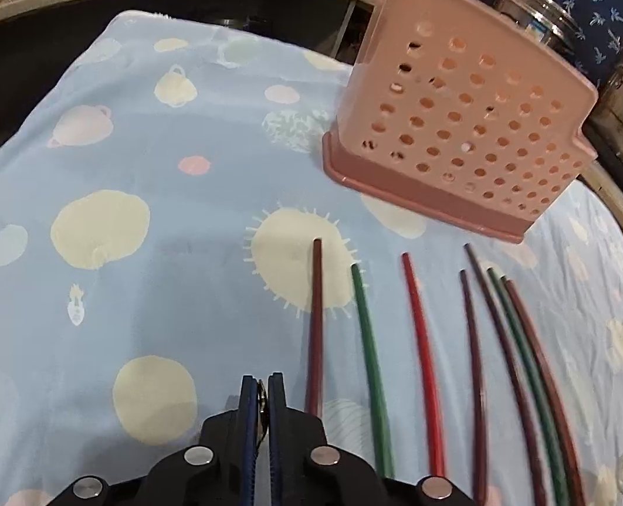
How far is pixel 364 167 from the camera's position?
9.16 inches

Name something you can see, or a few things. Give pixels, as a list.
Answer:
- thin metal utensil [260,401]

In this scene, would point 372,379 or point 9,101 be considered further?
point 9,101

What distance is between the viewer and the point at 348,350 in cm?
16.5

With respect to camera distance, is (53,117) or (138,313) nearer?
(138,313)

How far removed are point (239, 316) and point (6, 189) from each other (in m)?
0.157

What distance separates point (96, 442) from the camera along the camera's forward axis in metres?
0.102

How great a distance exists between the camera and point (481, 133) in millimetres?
200

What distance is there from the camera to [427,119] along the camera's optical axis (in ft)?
0.654

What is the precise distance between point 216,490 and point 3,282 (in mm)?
141

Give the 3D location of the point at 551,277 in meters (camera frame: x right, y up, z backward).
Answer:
(0.211, -0.015, -0.265)

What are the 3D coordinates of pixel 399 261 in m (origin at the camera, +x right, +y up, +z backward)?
(0.052, -0.004, -0.211)

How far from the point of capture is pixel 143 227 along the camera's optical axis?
0.167 m

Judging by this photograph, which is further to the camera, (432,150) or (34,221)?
(432,150)

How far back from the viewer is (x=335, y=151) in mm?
237

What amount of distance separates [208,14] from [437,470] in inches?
30.72

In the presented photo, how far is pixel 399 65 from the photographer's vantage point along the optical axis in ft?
0.583

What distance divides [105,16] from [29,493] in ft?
1.761
